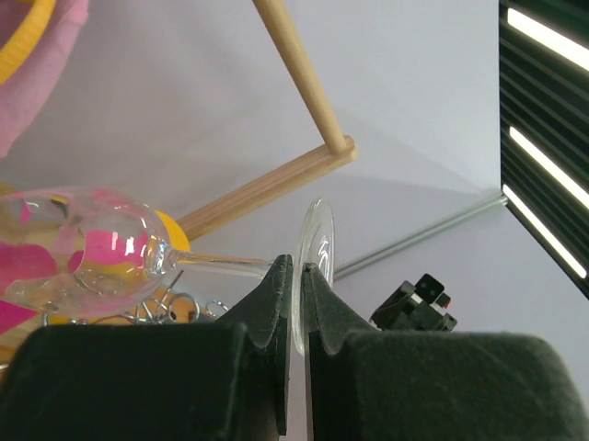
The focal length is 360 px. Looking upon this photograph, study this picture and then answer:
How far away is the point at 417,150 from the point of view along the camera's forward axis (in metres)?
0.838

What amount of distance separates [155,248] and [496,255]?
0.999m

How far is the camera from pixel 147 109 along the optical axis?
24.03 inches

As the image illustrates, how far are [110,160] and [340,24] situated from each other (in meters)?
0.474

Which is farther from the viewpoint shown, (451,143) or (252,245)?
(252,245)

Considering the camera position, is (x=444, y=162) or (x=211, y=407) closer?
(x=211, y=407)

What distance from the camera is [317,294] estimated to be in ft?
0.342

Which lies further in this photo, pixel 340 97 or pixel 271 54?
pixel 340 97

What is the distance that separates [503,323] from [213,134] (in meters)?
0.807

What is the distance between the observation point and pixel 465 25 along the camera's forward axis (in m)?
0.639

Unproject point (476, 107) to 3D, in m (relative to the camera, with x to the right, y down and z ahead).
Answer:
(0.389, -0.256, 0.788)

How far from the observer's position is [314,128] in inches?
28.48

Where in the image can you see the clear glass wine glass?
[110, 248]

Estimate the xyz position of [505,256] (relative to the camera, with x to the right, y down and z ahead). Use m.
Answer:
(0.551, 0.088, 0.954)

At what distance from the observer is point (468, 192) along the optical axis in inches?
39.67

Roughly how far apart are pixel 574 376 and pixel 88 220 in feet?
3.196

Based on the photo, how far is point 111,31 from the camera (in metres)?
0.513

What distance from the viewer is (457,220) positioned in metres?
1.050
